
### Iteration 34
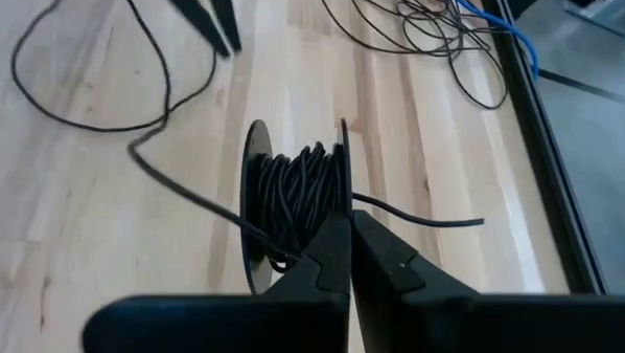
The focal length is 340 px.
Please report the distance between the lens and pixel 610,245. ~64.9 in

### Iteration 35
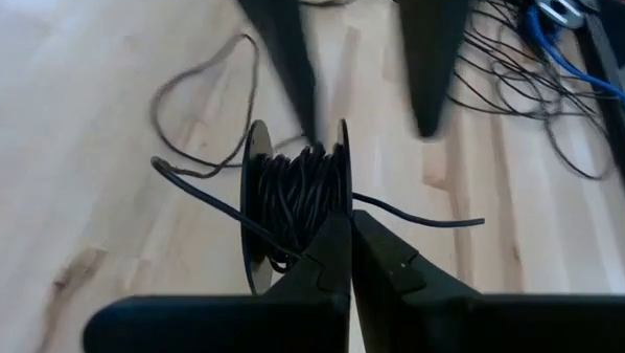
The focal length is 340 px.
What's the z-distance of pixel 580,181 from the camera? ~12.9 in
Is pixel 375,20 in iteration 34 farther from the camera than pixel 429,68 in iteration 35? yes
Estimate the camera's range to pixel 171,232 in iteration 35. ~8.4 in
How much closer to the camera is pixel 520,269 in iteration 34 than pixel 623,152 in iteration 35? 2.3 in
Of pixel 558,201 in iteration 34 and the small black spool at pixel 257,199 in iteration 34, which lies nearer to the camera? the small black spool at pixel 257,199 in iteration 34
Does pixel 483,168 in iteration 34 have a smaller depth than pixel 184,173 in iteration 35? no
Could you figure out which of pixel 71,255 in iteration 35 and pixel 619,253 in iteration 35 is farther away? pixel 619,253 in iteration 35
